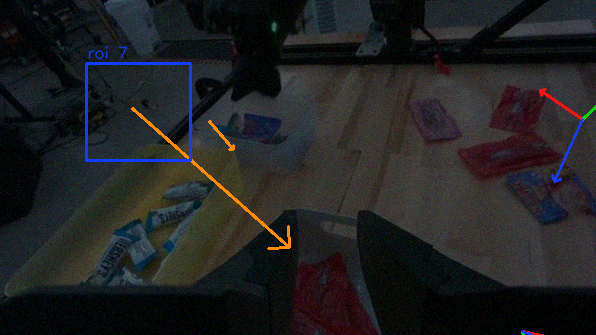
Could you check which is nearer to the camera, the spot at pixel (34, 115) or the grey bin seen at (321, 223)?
the grey bin seen at (321, 223)
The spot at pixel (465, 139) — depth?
approximately 1.5 feet
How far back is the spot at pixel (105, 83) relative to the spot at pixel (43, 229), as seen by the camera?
approximately 4.5 feet
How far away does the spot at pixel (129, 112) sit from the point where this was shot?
approximately 8.9 feet
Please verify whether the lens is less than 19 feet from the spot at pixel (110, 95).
yep
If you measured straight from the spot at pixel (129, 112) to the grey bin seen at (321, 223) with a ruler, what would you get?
approximately 9.5 feet
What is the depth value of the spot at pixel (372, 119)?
approximately 1.7 feet
